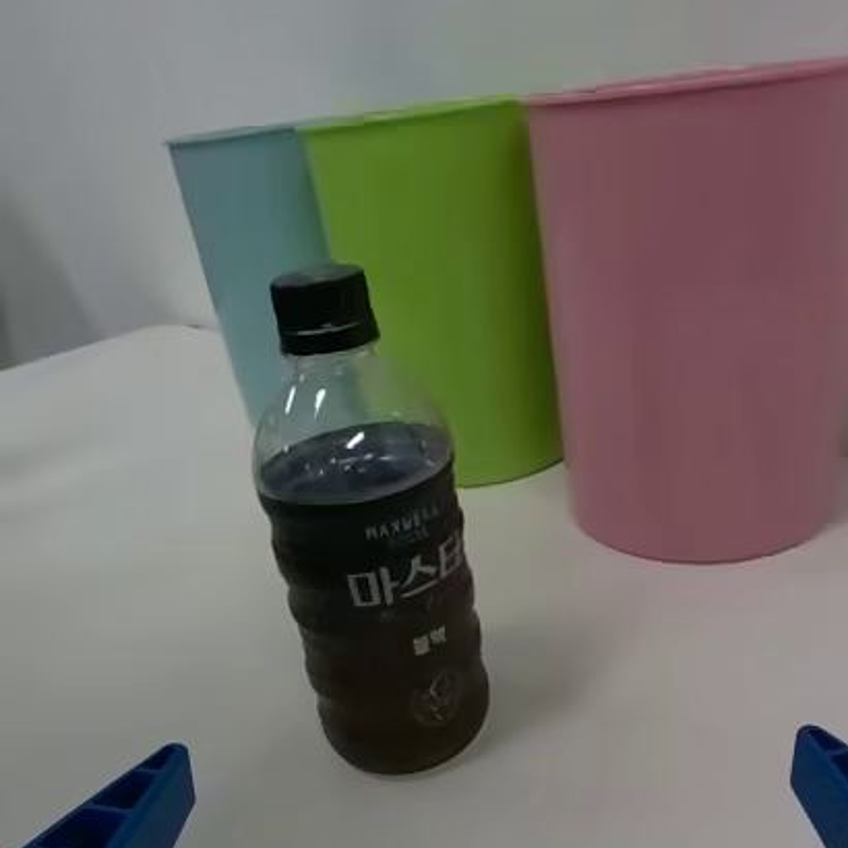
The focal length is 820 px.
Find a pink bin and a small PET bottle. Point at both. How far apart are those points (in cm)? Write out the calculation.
Pink bin: pixel (714, 307), depth ≈ 35.8 cm
Small PET bottle: pixel (375, 524), depth ≈ 25.8 cm
Difference across the image ≈ 16.6 cm
Depth difference = 35.8 - 25.8 = 10.0 cm
Distance = sqrt(difference across the image^2 + depth difference^2) = sqrt(16.6^2 + 10.0^2) = 19.4 cm
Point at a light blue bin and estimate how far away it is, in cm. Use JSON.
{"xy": [245, 265], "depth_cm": 58.5}
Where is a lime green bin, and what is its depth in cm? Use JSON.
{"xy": [437, 286], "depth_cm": 47.1}
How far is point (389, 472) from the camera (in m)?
0.257
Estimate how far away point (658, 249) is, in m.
0.352
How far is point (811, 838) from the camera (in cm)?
26.8
